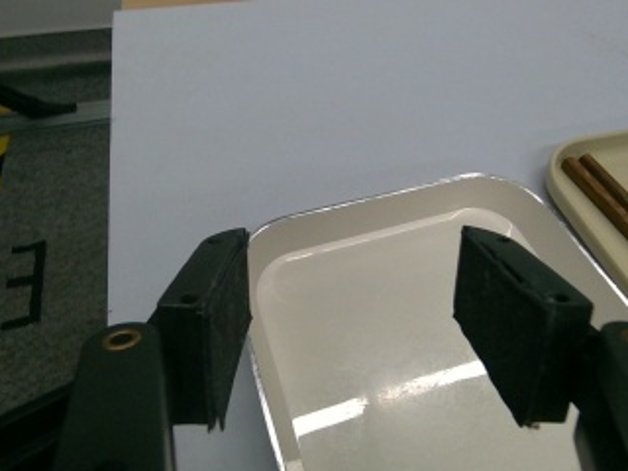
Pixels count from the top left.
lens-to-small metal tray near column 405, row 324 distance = 7.2 in
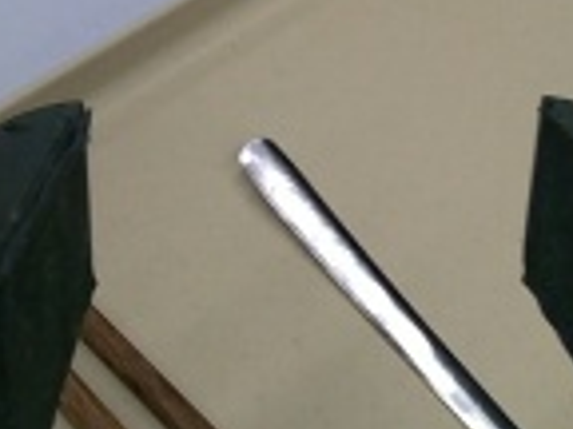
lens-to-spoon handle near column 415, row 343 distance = 6.9 in
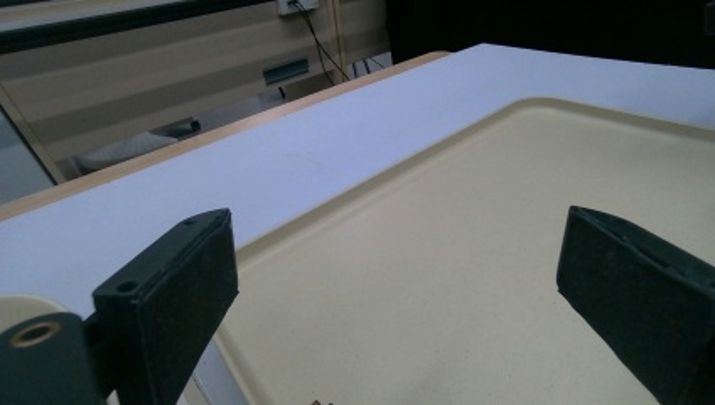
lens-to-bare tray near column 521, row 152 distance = 12.4 in
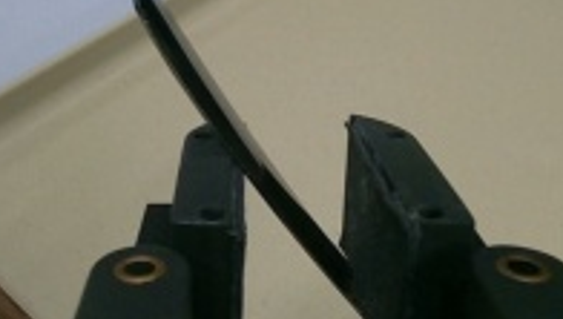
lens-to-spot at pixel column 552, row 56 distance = 9.3 in
